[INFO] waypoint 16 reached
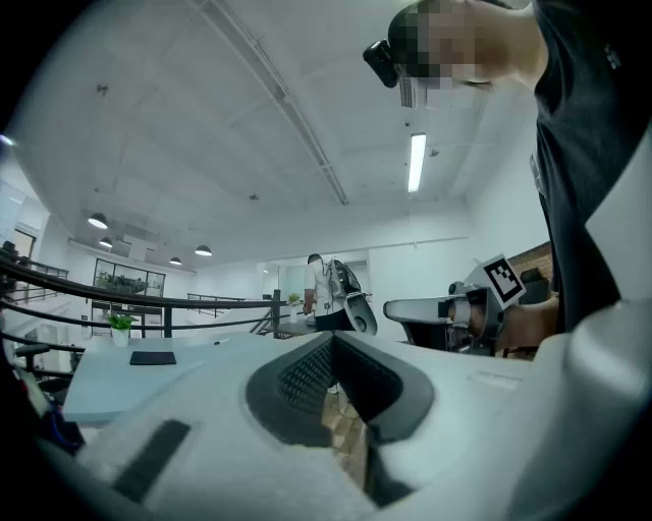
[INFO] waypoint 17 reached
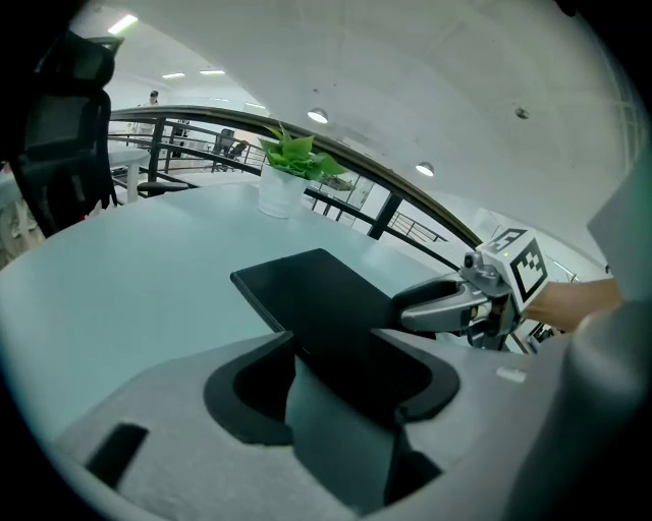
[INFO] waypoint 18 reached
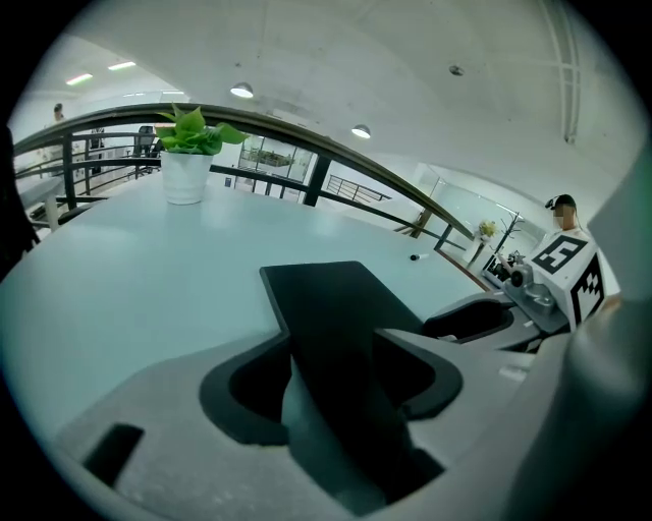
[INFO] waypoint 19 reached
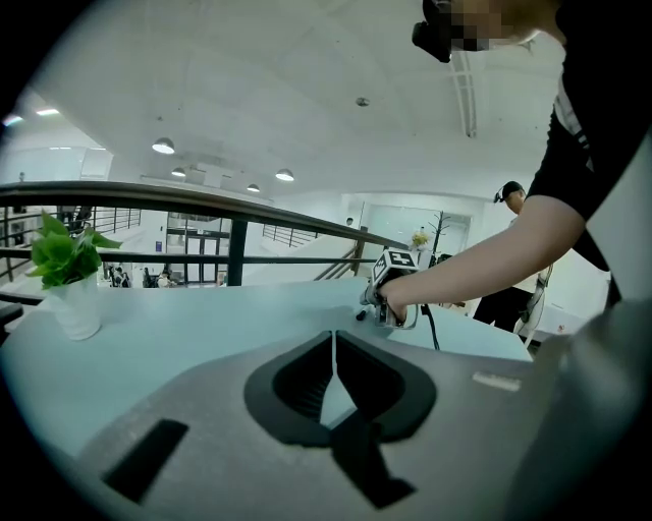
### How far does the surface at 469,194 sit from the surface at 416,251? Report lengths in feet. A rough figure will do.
around 7 ft

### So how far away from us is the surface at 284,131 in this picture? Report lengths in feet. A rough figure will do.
around 11 ft

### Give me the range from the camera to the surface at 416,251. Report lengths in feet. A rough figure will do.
around 4 ft

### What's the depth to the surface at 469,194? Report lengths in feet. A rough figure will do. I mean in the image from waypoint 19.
around 7 ft

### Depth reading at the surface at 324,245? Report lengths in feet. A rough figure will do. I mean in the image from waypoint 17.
around 1 ft

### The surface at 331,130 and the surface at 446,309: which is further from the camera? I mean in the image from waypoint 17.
the surface at 331,130

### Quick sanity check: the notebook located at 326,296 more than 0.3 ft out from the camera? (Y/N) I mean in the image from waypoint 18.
Y

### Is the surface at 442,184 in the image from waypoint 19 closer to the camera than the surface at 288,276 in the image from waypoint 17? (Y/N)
N

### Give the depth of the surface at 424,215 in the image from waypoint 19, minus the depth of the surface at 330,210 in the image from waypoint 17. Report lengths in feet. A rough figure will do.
-9 ft

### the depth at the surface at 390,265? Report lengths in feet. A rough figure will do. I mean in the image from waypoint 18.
around 1 ft

